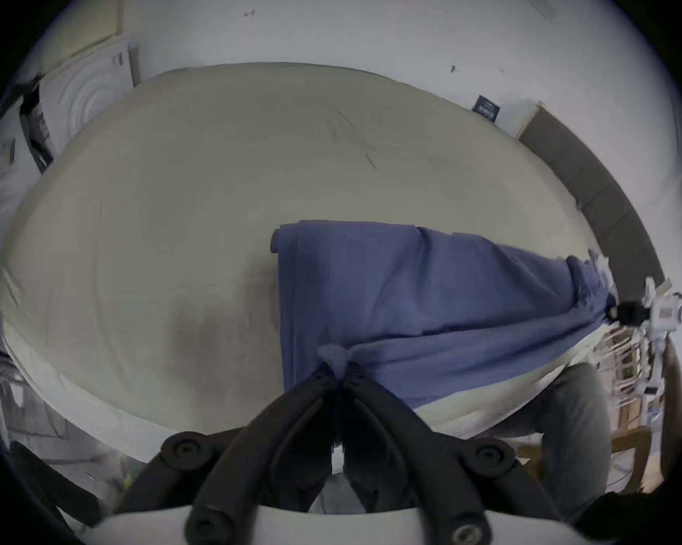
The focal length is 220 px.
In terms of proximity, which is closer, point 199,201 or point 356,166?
point 199,201

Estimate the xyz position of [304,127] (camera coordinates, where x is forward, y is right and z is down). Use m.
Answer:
(0.260, -0.052, -0.207)

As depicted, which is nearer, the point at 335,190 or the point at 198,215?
the point at 198,215

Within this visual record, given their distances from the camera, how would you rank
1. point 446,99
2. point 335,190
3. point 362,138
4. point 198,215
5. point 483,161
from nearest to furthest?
point 198,215
point 335,190
point 362,138
point 483,161
point 446,99

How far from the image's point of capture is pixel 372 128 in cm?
29.8

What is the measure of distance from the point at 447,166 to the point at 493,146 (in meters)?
0.43

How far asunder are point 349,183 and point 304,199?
0.05 m

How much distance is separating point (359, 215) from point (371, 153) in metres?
0.12

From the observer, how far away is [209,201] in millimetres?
170

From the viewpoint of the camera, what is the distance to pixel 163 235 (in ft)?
0.47

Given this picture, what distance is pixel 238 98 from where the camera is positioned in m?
0.30

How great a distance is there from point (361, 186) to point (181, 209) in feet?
0.60

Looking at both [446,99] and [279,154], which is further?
[446,99]

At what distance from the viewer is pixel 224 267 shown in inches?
5.76

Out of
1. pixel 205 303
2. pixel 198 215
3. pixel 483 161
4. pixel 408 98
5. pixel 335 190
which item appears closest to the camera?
pixel 205 303

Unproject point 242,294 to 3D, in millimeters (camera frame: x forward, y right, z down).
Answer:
(140, -69, 16)

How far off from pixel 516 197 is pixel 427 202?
28.9cm

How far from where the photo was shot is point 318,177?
210 mm

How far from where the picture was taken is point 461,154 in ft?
1.12

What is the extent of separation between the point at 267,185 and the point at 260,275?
9.7 centimetres

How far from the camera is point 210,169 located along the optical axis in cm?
18.9

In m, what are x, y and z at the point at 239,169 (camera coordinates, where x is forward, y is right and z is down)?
(0.196, -0.107, -0.109)

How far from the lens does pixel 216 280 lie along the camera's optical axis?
0.14 meters
